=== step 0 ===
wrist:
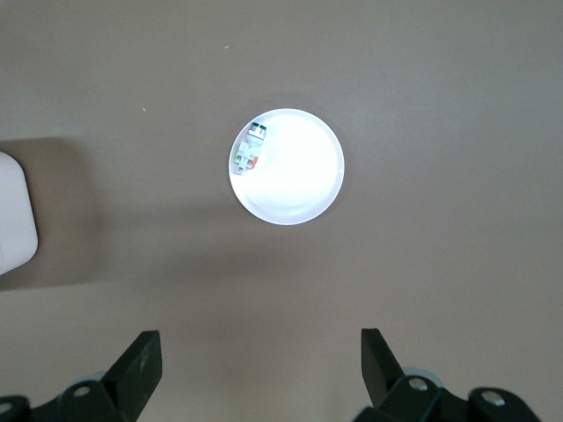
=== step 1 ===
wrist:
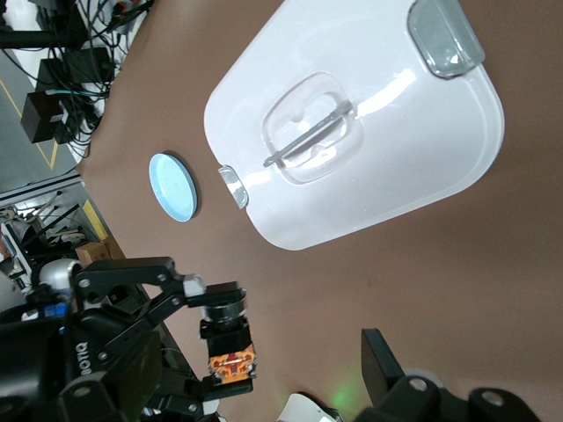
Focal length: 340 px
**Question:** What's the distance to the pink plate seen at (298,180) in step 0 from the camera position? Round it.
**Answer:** 0.56 m

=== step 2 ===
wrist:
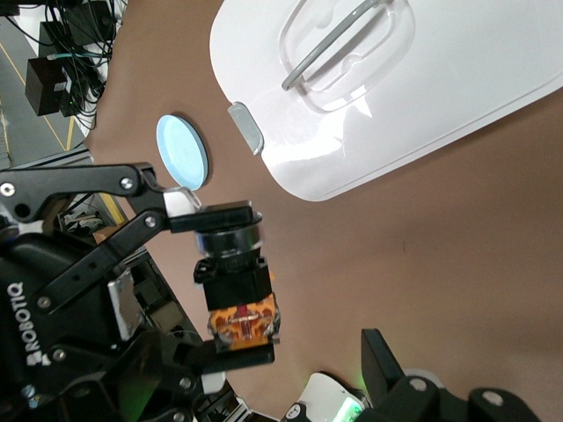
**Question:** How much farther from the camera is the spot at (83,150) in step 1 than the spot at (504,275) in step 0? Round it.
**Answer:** 0.62 m

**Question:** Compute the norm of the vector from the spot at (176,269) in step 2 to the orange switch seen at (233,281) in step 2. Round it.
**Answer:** 1.10 m

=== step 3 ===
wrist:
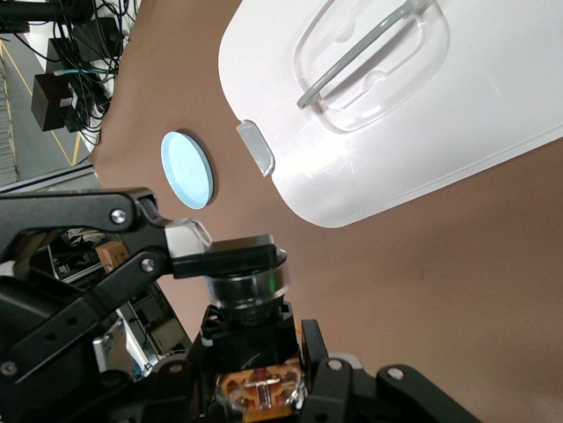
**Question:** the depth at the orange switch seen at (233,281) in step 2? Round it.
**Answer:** 0.16 m

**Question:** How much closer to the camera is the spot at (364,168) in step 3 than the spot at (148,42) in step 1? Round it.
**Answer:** 0.43 m

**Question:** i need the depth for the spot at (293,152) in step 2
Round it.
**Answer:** 0.37 m

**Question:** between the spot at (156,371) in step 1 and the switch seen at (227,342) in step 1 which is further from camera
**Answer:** the switch seen at (227,342) in step 1

